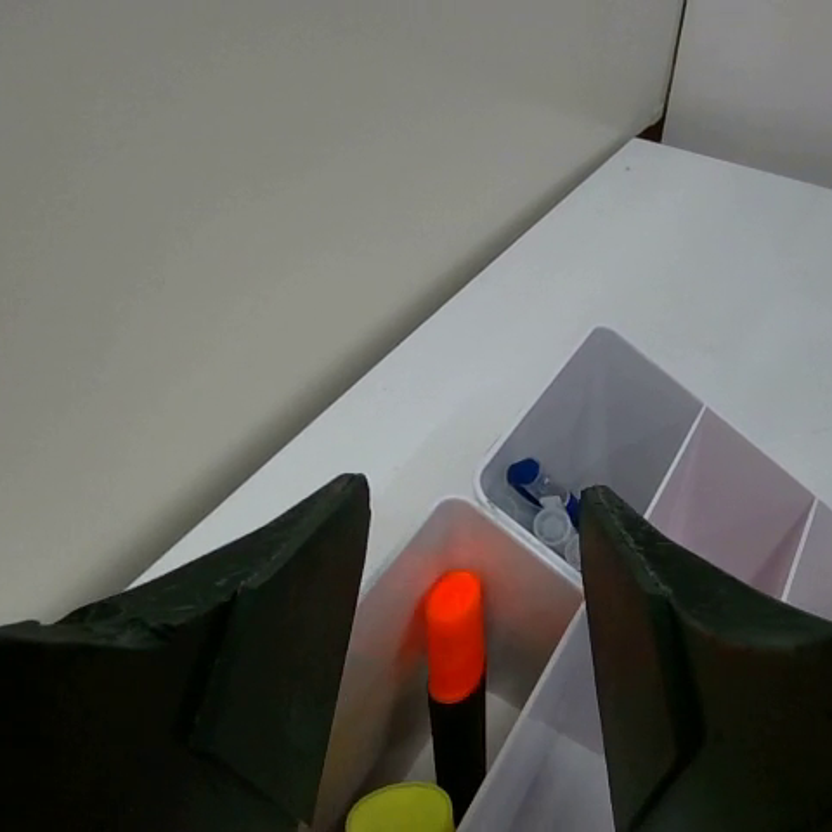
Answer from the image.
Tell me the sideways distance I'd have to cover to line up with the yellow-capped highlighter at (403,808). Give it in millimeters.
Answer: 17 mm to the left to line up with the yellow-capped highlighter at (403,808).
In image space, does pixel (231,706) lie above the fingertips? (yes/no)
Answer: No.
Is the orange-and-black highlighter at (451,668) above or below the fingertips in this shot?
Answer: The orange-and-black highlighter at (451,668) appears below the fingertips in the shot.
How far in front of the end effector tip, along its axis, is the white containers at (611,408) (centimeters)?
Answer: 9.7 cm from the fingertips.
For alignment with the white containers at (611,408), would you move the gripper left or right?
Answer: Easy: right.
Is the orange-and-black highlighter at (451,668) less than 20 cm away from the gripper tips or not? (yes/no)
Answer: Yes.
